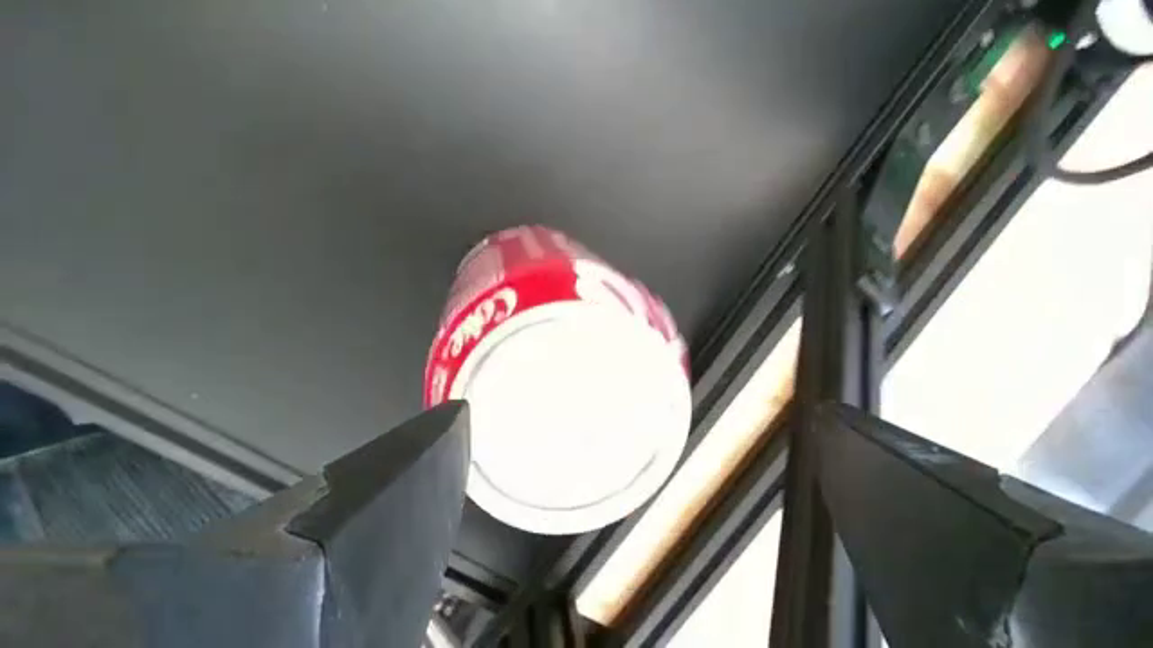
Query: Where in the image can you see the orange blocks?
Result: not in frame
Query: To pick up the red soda can, how wide is it across in cm?
Result: 6.2
